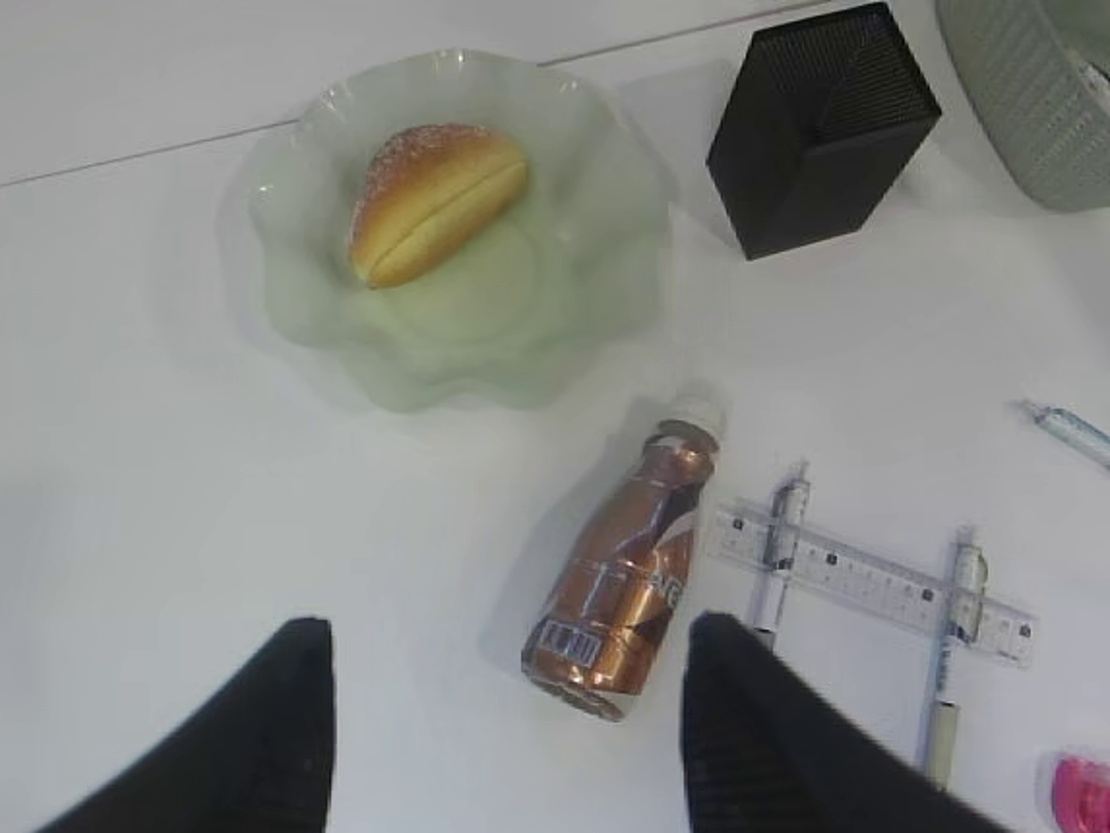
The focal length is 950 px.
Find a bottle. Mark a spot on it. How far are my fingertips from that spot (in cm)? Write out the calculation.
Where the fingertips would meet: pixel (509, 684), depth ≈ 12.0 cm
Bottle: pixel (595, 640), depth ≈ 43.1 cm
Ahead = object depth - fingertip depth = 43.1 - 12.0 = 31.1 cm
Right of the fingertips ≈ 4.5 cm
Down from the fingertips ≈ 6.2 cm
Straight-line distance = sqrt(ahead^2 + right^2 + down^2) = sqrt(31.1^2 + 4.5^2 + 6.2^2) = 32.0 cm
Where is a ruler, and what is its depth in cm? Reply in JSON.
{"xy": [859, 580], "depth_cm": 49.4}
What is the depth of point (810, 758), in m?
0.084
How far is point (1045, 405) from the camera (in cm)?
53.2
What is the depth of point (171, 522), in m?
0.506
